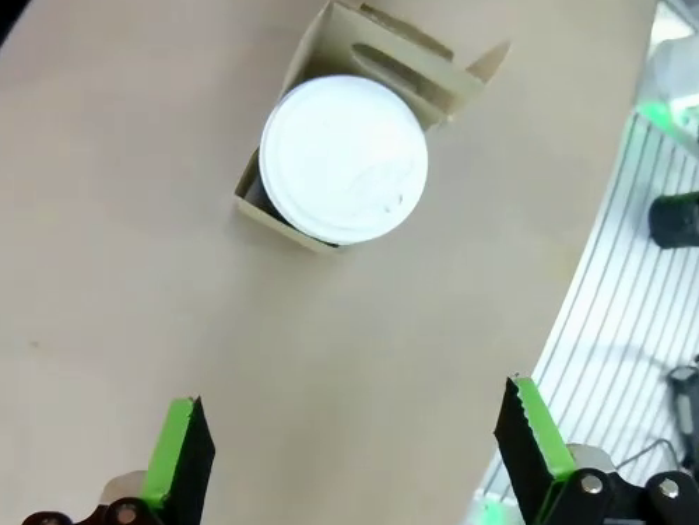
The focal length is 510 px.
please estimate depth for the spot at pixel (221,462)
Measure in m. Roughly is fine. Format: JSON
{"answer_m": 0.42}
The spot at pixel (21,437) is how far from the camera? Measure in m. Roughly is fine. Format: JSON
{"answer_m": 0.38}
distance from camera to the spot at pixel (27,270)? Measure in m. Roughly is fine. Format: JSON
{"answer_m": 0.39}
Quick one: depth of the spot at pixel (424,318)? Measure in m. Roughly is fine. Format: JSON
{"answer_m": 0.45}
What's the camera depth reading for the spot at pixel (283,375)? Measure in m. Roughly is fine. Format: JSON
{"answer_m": 0.43}
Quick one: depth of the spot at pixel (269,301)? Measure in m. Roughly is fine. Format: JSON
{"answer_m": 0.43}
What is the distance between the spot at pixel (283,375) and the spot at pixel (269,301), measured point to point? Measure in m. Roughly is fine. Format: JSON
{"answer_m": 0.07}
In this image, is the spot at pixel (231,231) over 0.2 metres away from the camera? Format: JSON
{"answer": true}
